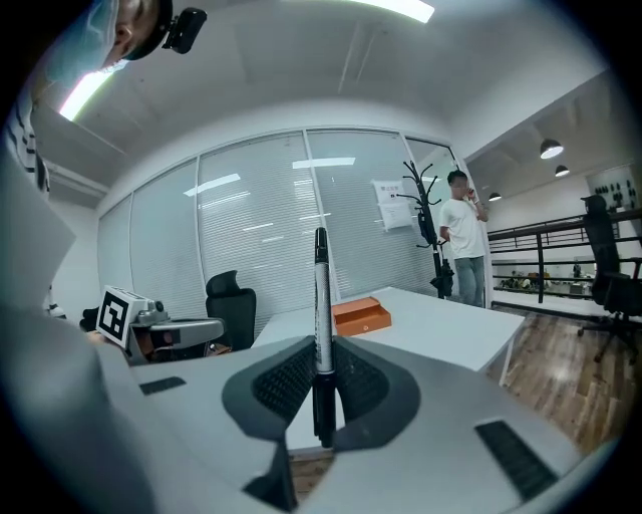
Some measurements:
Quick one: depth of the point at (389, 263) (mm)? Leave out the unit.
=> 1285
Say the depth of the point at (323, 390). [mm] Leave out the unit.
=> 88
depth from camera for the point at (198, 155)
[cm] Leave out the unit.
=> 109.9
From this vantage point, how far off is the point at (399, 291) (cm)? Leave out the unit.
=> 105.9
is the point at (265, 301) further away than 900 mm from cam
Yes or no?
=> yes
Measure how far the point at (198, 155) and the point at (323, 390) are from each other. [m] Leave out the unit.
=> 2.011
